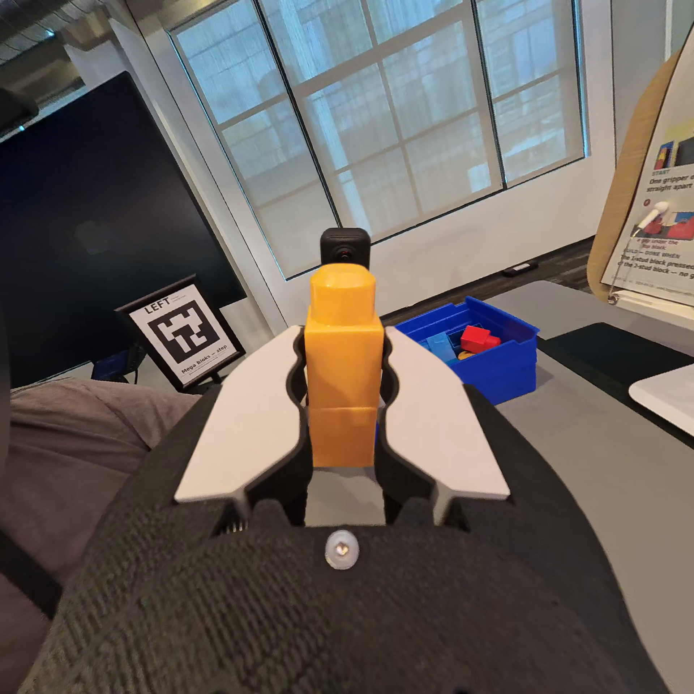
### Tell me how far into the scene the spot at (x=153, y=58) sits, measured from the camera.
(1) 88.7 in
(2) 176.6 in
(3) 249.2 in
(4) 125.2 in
(1) 88.7 in

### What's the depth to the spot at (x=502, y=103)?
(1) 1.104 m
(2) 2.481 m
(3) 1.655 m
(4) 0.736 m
(2) 2.481 m

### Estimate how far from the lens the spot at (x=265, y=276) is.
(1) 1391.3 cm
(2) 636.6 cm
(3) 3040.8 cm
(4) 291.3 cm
(4) 291.3 cm

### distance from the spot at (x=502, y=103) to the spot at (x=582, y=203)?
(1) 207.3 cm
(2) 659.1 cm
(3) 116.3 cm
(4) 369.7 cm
(3) 116.3 cm

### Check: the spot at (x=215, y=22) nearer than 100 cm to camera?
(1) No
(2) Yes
(1) No

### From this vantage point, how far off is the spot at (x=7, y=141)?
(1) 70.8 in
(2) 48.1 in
(2) 48.1 in

